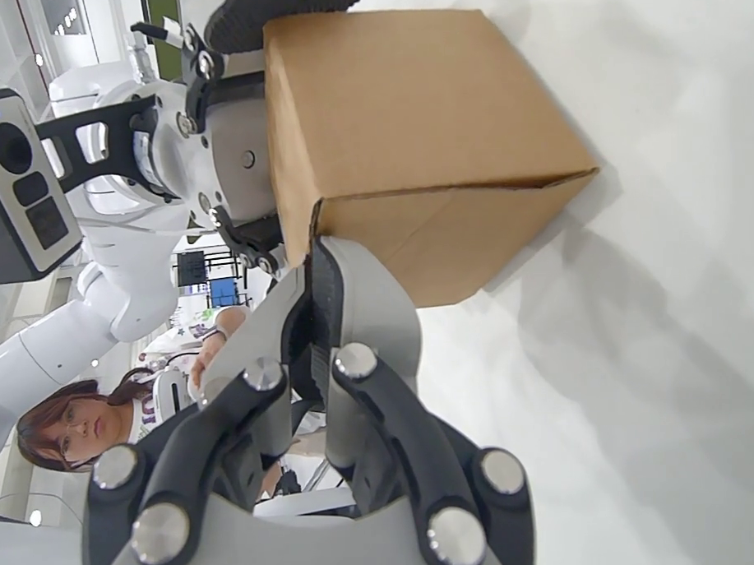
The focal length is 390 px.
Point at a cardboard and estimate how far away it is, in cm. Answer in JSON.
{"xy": [415, 140], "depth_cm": 10.8}
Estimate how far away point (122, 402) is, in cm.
96.1
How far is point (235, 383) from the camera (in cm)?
8.3
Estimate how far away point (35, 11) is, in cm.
569.3
